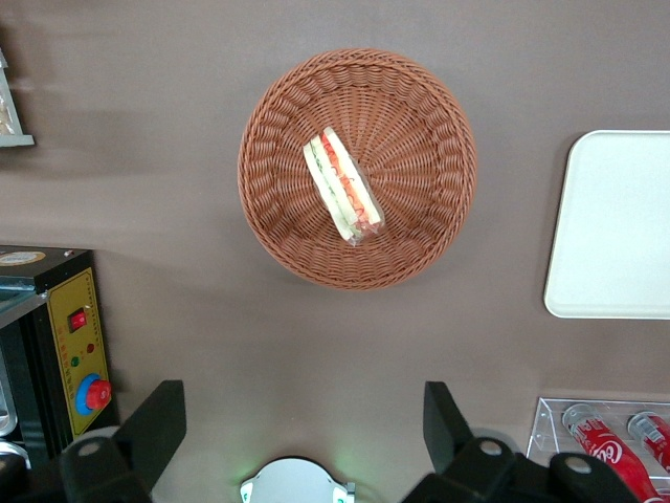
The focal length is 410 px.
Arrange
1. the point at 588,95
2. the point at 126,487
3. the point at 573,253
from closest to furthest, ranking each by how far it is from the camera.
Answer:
1. the point at 126,487
2. the point at 588,95
3. the point at 573,253

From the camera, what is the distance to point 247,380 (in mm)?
657

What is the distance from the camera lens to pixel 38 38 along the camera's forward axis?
1.669 feet

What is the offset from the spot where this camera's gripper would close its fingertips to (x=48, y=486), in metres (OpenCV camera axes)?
(-0.058, 0.003, -0.066)

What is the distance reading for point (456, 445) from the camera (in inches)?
4.41

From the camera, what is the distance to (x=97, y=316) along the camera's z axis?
0.60 meters

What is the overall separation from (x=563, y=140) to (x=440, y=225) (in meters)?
0.20

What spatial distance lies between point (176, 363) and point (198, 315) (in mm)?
96

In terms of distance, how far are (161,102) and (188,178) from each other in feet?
0.34

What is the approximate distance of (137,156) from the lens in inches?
21.66

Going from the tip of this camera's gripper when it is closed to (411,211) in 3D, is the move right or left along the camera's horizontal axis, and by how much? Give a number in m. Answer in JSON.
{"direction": "right", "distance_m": 0.112}

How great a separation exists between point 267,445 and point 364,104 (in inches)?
22.51

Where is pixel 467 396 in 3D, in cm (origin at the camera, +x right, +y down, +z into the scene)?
(21.0, 22.6, 65.5)

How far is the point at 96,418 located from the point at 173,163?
42.0 cm

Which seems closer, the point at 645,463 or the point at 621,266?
the point at 621,266

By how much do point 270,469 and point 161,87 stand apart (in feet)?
2.00

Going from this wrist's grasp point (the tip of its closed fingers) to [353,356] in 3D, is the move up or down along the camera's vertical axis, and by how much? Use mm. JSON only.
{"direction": "down", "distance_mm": 104}

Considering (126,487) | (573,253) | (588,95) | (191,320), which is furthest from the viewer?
(191,320)

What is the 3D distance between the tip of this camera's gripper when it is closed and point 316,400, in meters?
0.54

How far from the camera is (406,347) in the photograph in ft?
2.07

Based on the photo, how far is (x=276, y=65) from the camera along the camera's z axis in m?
0.51

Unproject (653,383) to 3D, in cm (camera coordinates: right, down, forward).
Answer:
(49.8, 19.9, 63.8)

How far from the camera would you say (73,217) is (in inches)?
22.83

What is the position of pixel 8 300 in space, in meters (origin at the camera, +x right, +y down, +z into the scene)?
(-0.376, 0.049, 0.462)

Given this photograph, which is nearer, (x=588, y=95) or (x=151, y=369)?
(x=588, y=95)

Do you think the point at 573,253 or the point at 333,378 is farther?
the point at 333,378

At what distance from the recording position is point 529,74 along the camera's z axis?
0.51 metres
